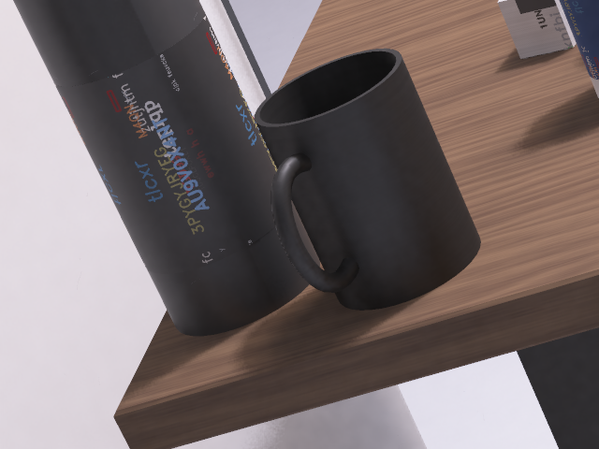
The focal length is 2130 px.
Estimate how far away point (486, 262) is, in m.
1.083
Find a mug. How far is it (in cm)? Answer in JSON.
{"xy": [364, 182], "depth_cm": 105.6}
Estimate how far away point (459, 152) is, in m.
1.238
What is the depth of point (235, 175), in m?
1.118
